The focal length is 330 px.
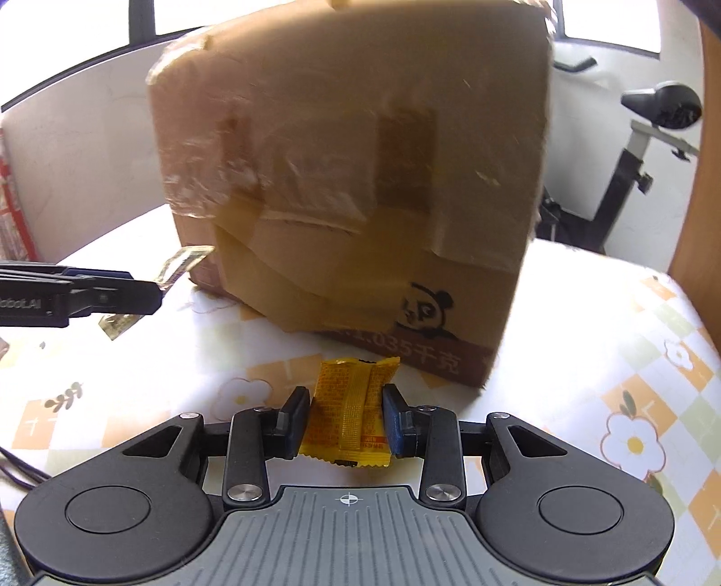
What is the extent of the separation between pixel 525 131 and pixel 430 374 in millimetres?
159

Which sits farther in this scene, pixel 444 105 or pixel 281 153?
pixel 281 153

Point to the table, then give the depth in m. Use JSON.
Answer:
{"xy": [609, 325], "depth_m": 0.247}

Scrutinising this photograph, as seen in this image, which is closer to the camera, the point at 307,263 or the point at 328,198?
the point at 328,198

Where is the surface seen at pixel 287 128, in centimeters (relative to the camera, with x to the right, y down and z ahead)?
(-3.3, -10.3, 16.6)

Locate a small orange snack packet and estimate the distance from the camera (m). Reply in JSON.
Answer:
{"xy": [349, 413], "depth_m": 0.125}

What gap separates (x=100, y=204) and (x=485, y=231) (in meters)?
1.316

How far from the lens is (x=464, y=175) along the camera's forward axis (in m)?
0.138

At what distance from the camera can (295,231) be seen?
20.1cm

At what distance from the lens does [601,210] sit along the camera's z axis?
0.689 m

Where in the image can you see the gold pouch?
(180, 266)

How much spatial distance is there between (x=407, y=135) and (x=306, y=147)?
58 mm

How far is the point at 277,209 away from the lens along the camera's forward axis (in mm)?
202

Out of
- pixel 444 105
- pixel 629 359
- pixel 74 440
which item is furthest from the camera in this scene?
pixel 629 359

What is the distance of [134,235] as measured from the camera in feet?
1.579

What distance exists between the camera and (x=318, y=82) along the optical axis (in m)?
0.141

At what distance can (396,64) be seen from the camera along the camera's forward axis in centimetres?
12.0

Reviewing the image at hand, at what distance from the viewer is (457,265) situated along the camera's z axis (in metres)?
0.166

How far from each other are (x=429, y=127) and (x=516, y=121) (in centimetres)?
4.0

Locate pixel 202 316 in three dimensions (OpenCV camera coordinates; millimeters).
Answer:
(-131, 2, 288)

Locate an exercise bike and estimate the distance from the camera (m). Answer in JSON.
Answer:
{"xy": [620, 180], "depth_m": 0.598}
